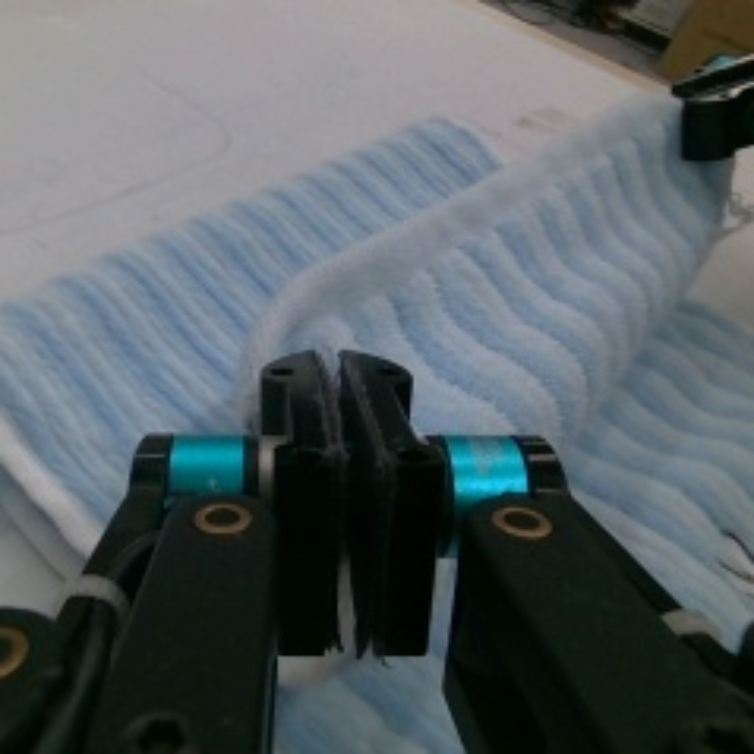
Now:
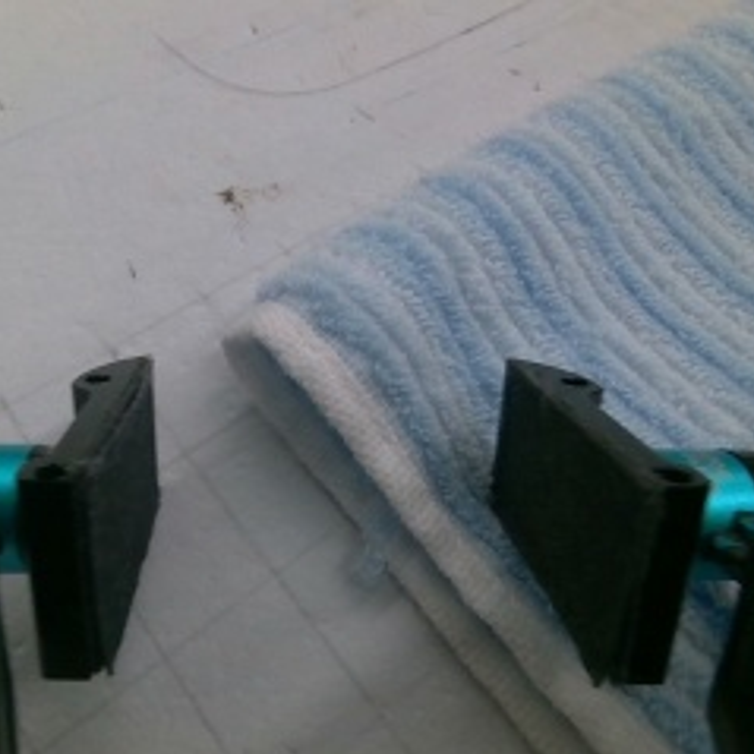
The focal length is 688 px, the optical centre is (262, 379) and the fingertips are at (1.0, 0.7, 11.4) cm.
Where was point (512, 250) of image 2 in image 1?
[99, 312]
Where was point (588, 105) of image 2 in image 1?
[170, 235]
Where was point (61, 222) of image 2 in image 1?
out of view
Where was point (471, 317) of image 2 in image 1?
[68, 347]
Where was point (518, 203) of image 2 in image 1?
[105, 288]
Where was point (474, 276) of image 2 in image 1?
[71, 325]
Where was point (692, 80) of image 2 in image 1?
[244, 220]
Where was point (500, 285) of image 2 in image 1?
[89, 330]
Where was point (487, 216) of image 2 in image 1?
[81, 294]
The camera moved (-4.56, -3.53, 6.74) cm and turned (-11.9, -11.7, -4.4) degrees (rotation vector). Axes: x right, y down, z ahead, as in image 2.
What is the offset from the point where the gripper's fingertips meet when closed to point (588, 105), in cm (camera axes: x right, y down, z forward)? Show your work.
Same point in image 1: (170, 235)
Lens distortion: small
Without the rotation = (170, 235) rotated by (11.9, 11.7, 4.4) degrees = (328, 76)
Disparity in x = 328 - 588 = -260 px
Pixels from centre = 328 - 262 = 66 px
Depth = (focal length * move right - pixels from centre * move ahead) / disparity = (688 * (-4.56) - 66 * 6.74) / (-260) = (-3137.28 - 444.84) / (-260) = -3582.12 / (-260) = 13.8 cm
Right of the camera = (x - centre x) * depth / focal length = (588 - 262) * 13.8 / 688 = 6.5 cm
Down from the camera = (y - centre y) * depth / focal length = (105 - 379) * 13.8 / 688 = -5.5 cm
Offset = (right, down, depth) - fingertips = (6.5, -5.5, 13.8) - (1.0, 0.7, 11.4) = (5.5, -6.2, 2.4) cm
Would closing now pinch that exact spot? no
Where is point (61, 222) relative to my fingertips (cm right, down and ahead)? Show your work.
Same point in image 1: out of view, so can't triangulate
Depth by eye ≈ 13.4 cm
Right of the camera = (x - centre x) * depth / focal length = (61 - 262) * 13.4 / 688 = -3.9 cm
Down from the camera = (y - centre y) * depth / focal length = (222 - 379) * 13.4 / 688 = -3.1 cm
Offset = (right, down, depth) - fingertips = (-3.9, -3.1, 13.4) - (1.0, 0.7, 11.4) = (-4.9, -3.8, 2.0) cm
Would closing now pinch that exact spot? no
